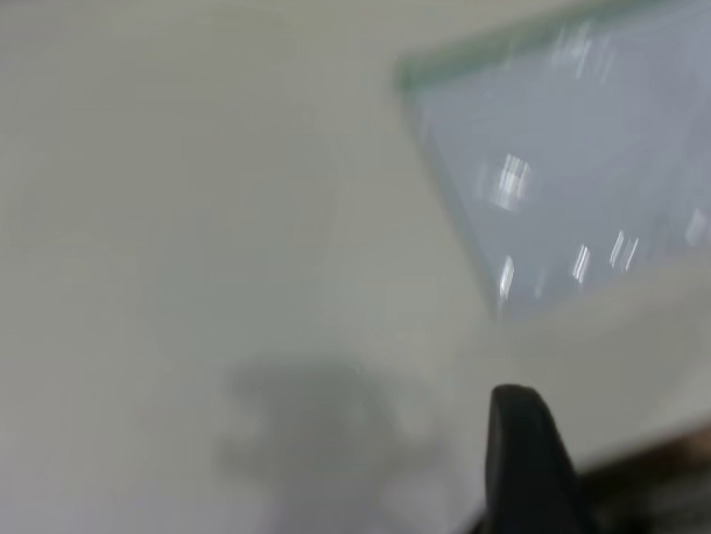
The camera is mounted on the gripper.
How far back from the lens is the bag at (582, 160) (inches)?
24.1 in.
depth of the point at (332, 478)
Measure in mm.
564 mm.
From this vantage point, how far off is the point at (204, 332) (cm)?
58.3 cm.
